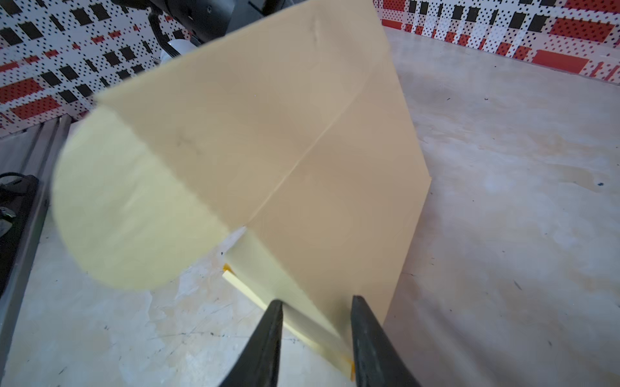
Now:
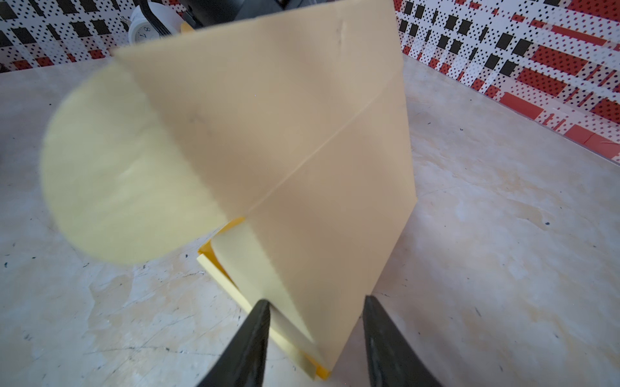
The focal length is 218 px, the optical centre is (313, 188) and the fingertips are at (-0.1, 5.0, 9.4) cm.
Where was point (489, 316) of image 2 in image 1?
[531, 288]
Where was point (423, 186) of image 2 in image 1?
[446, 163]
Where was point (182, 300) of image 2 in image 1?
[221, 291]
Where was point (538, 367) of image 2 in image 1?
[597, 339]
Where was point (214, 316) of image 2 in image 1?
[249, 304]
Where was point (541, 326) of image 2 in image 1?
[598, 296]
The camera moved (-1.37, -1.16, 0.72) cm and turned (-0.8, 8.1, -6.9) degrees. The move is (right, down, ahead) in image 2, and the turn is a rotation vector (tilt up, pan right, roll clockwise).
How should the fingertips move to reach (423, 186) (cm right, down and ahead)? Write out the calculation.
Same point in image 1: (446, 163)
Lens distortion: small
With the camera's turn undone = (446, 163) rotated by (0.8, -8.1, 6.9) degrees = (409, 175)
Disparity in x = 409 - 423 = -14 px
Pixels from centre = 409 - 313 = 96 px
Depth = (focal length * move right - pixels from centre * move ahead) / disparity = (218 * (-1.37) - 96 * 0.72) / (-14) = (-298.66 - 69.12) / (-14) = -367.78 / (-14) = 26.3 cm
Right of the camera = (x - centre x) * depth / focal length = (423 - 313) * 26.3 / 218 = 13.3 cm
Down from the camera = (y - centre y) * depth / focal length = (186 - 188) * 26.3 / 218 = -0.2 cm
Offset = (right, down, depth) - fingertips = (13.3, -0.2, 26.3) - (-0.1, 5.0, 9.4) = (13.4, -5.2, 16.9) cm
Between the fingers? no
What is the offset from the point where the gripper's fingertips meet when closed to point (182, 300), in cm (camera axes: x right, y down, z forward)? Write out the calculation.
Same point in image 1: (221, 291)
Lens distortion: small
With the camera's turn undone = (221, 291) rotated by (0.8, -8.1, 6.9) degrees = (170, 281)
Disparity in y = 281 - 300 = -19 px
Pixels from centre = 281 - 188 = 93 px
Depth = (focal length * move down - pixels from centre * move ahead) / disparity = (218 * (-1.16) - 93 * 0.72) / (-19) = (-252.88 - 66.96) / (-19) = -319.84 / (-19) = 16.8 cm
Right of the camera ~ -10.2 cm
Down from the camera ~ 8.1 cm
Offset = (right, down, depth) - fingertips = (-10.2, 8.1, 16.8) - (-0.1, 5.0, 9.4) = (-10.1, 3.1, 7.4) cm
Between the fingers? no
